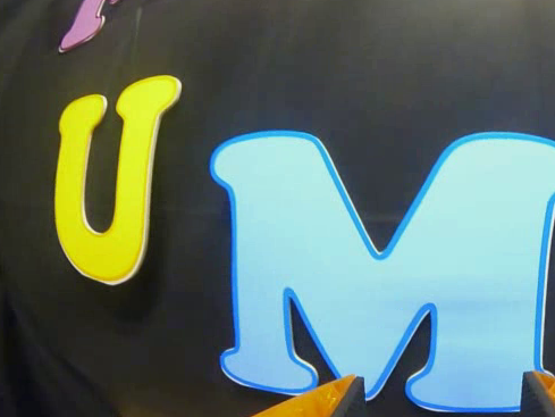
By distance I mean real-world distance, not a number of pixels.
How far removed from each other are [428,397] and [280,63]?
0.396m

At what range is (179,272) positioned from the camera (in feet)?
1.367

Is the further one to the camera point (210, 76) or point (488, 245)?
point (210, 76)

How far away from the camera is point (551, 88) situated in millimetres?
231

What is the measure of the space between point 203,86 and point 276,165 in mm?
157

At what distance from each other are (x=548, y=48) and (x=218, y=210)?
14.59 inches

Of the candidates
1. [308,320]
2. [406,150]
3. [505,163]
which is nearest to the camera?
[505,163]

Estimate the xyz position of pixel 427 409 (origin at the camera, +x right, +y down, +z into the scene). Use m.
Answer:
(0.126, 0.229, 0.288)

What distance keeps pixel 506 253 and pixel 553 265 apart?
0.154 ft

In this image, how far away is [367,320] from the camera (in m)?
0.295

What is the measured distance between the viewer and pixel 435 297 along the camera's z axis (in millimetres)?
268

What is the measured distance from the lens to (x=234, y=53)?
0.384 m

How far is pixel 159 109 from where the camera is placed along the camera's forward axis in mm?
426

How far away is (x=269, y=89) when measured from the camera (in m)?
0.356

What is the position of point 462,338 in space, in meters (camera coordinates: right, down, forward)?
(0.147, 0.126, 0.257)

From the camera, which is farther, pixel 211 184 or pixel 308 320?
pixel 211 184

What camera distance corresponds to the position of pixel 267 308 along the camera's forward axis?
34.7 cm

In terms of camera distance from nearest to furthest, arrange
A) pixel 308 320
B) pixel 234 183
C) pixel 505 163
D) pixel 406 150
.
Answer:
pixel 505 163
pixel 406 150
pixel 308 320
pixel 234 183

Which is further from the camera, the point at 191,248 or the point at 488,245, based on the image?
the point at 191,248

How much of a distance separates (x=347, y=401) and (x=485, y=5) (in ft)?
1.241

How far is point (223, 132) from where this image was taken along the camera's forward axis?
1.244 feet

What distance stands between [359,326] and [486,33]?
1.077 ft

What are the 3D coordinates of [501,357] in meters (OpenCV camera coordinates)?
(0.178, 0.149, 0.242)
